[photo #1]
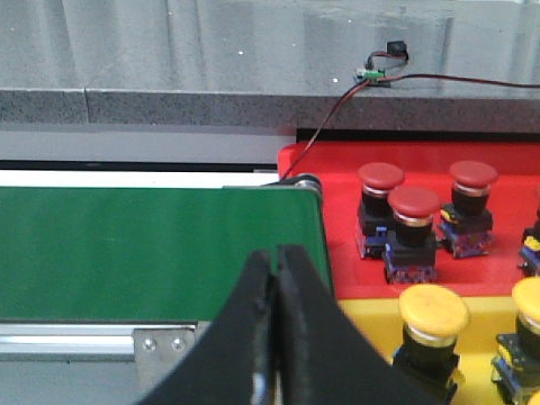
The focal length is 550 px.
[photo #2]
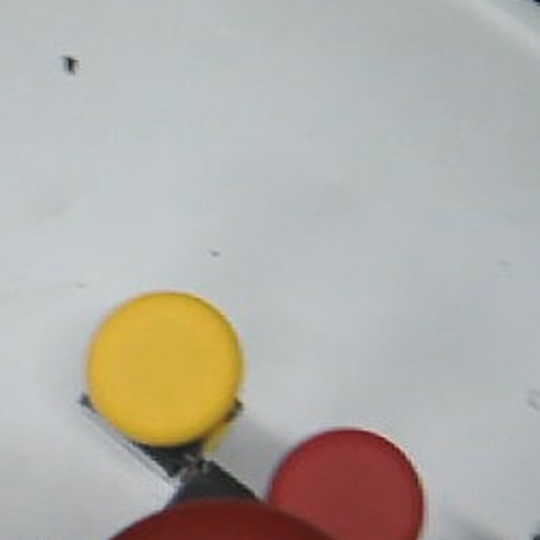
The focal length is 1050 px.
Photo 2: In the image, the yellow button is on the left.
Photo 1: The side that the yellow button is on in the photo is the right.
